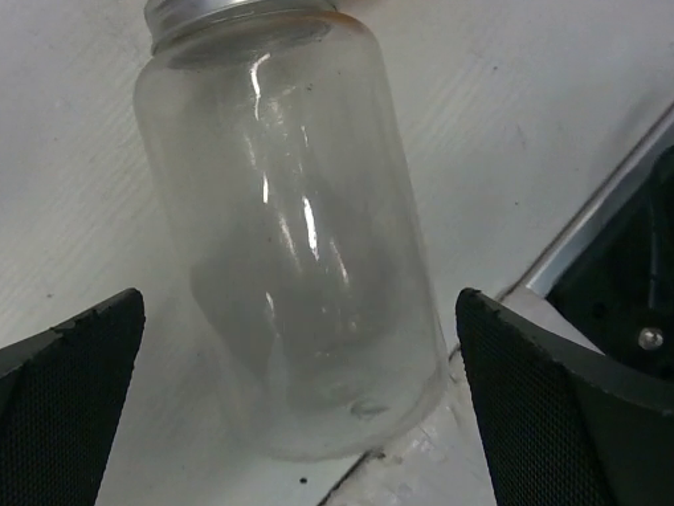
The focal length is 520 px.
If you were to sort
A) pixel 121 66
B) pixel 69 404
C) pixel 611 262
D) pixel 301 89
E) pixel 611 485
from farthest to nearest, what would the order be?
pixel 611 262 → pixel 121 66 → pixel 301 89 → pixel 69 404 → pixel 611 485

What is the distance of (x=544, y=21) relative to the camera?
19.2 cm

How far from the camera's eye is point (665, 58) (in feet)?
0.66

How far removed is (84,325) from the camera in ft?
0.42

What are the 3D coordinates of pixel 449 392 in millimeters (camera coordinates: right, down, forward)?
(45, 56, 208)

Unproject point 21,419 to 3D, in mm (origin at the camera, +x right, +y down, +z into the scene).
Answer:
(-60, 32, 97)

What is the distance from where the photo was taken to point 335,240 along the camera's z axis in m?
0.14

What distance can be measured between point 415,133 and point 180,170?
0.304 feet

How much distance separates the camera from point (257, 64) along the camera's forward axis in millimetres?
130

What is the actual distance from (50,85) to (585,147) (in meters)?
0.20

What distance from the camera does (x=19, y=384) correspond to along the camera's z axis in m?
0.10

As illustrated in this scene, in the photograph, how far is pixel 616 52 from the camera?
0.649ft

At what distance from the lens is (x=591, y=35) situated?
0.20 m

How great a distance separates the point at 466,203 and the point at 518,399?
0.11 m

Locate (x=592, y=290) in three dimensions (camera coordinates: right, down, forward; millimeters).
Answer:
(98, 14, 201)

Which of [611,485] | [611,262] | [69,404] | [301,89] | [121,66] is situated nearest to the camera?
[611,485]

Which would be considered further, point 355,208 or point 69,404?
point 355,208

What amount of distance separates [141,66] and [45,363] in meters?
0.11

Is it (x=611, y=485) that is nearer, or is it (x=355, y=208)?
(x=611, y=485)

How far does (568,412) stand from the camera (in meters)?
0.08

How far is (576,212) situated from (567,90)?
0.05m

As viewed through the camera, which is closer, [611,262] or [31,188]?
[31,188]

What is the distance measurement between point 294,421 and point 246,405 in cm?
1.5
